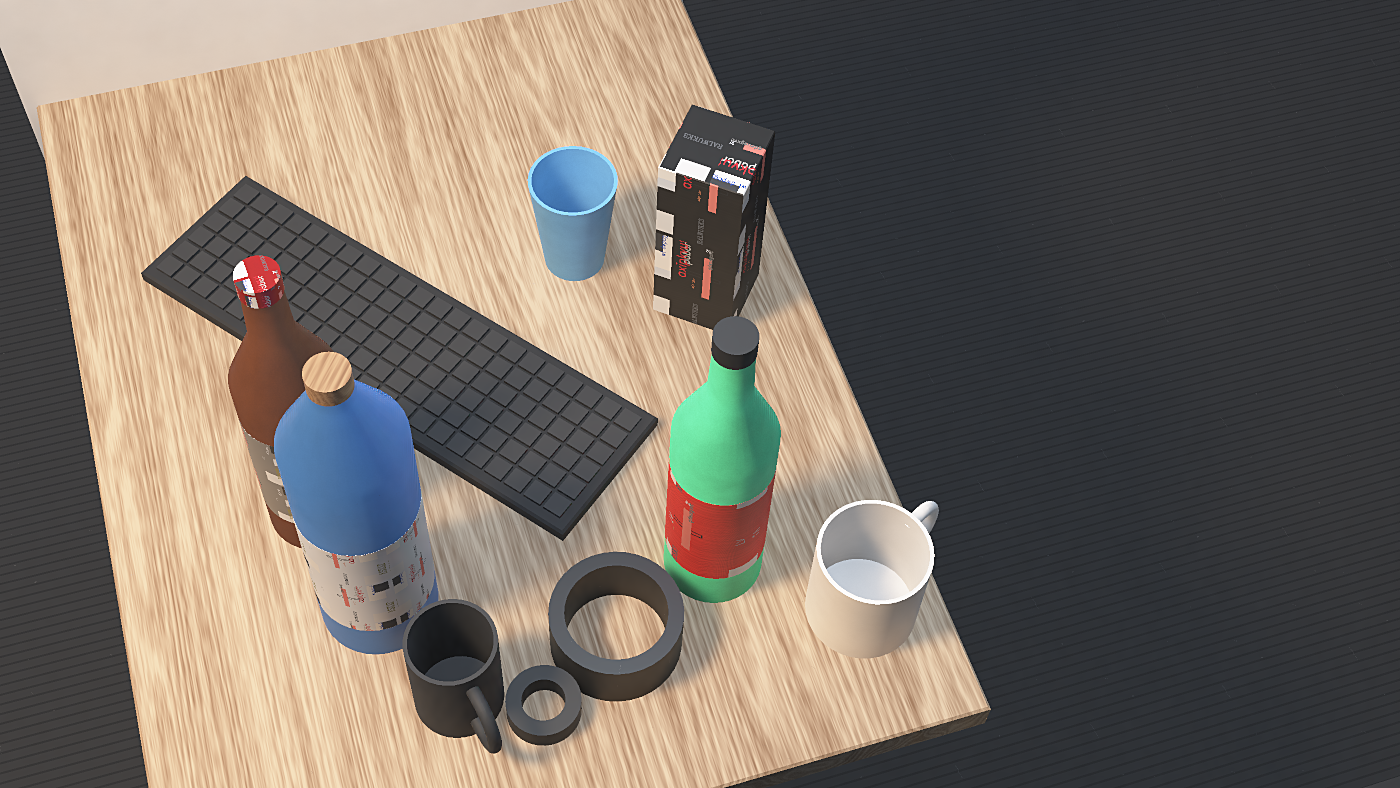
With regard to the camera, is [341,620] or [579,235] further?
[579,235]

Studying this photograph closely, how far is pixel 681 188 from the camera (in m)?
1.377

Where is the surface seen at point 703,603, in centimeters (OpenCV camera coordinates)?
(0.3, 16.0, 137.3)

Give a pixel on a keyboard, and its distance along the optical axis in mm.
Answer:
(419, 356), 1469 mm

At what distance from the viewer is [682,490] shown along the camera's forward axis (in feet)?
4.122

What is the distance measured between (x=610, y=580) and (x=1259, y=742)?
1.243 metres

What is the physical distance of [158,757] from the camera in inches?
50.70

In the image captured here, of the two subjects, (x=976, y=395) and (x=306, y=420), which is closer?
(x=306, y=420)

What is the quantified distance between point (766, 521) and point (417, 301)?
1.234ft

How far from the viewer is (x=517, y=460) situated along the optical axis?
4.646 feet

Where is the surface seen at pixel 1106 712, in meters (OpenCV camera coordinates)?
(0.517, 0.405, 2.292)

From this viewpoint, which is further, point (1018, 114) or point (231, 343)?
point (1018, 114)

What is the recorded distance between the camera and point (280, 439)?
115.3 cm

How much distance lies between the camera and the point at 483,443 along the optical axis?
1.423 metres

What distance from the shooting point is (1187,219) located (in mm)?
2742

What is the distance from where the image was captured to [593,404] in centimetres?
144.7

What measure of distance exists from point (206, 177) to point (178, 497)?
1.061 ft

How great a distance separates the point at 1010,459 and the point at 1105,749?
43.1 centimetres
